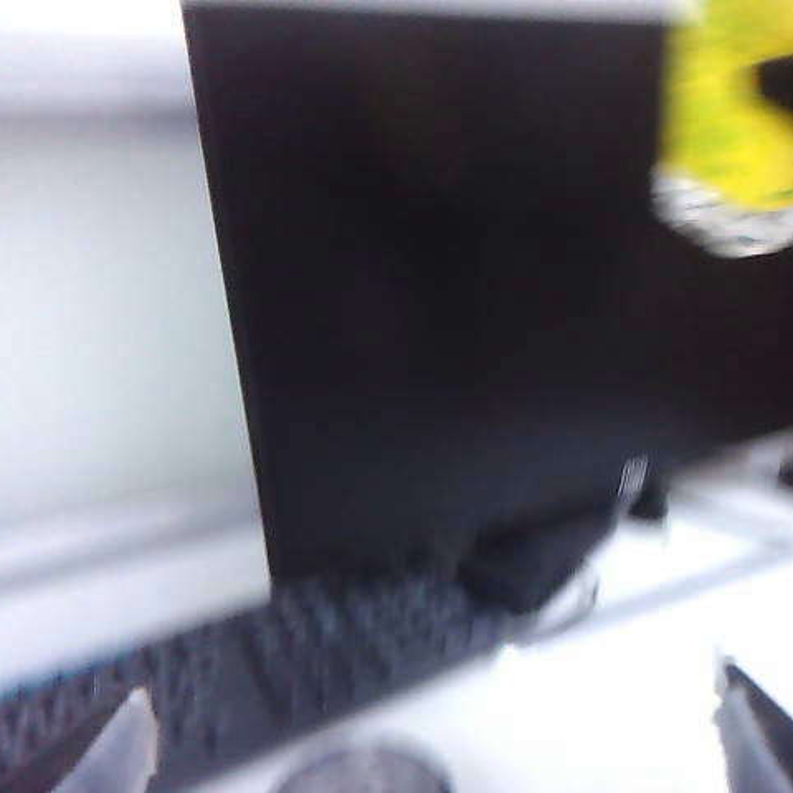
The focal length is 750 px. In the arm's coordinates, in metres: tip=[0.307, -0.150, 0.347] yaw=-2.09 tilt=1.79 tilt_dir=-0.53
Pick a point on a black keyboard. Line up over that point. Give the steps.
Black keyboard: pixel (246, 681)
Where the gripper would land: below the image
Offset right in the image ≈ -0.151 m
Offset up in the image ≈ 0.315 m
Image right, in the arm's axes = (cos(yaw), sin(yaw)) = (cos(-2.09), sin(-2.09)) = (-0.496, -0.868)
Image up, in the arm's axes = (-sin(yaw), cos(yaw)) = (0.868, -0.496)
Move = offset right · image right + offset up · image up = -0.151 · (-0.496, -0.868) + 0.315 · (0.868, -0.496) = (0.348, -0.025) m
Goal = tip + move = (0.307, -0.150) + (0.348, -0.025) = (0.655, -0.175) m
Distance to move = √(0.348² + (-0.025)²) = 0.349 m
Lined up already (within 0.02 m)? 0.349 ≥ 0.02, so no
